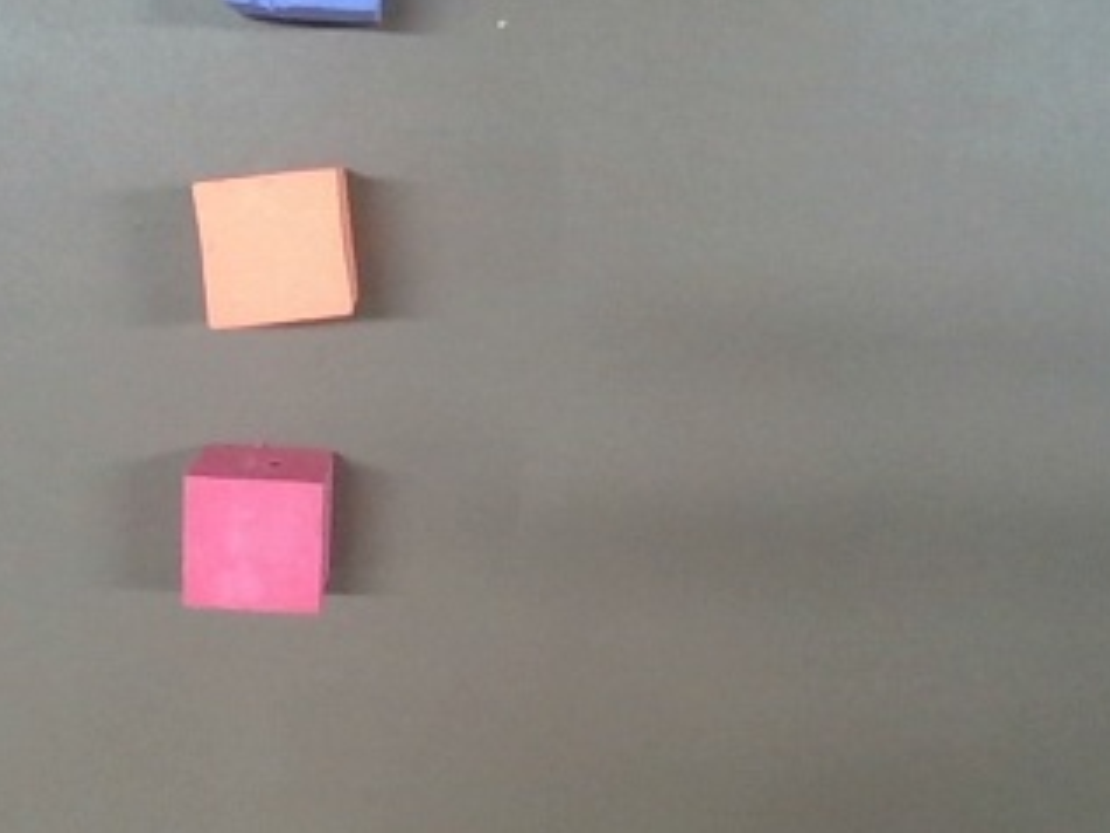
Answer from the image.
[request] If you cropped rows off the top of the photo one at a time, which of the small matte orange foam cube at (274, 229) or the red-pink cube at (260, 505) would disappear first?
[reply] the small matte orange foam cube
[request] If the gripper is at the image centre, which way, left or right, must it move in the image to reach the red-pink cube at (260, 505)?
[reply] left
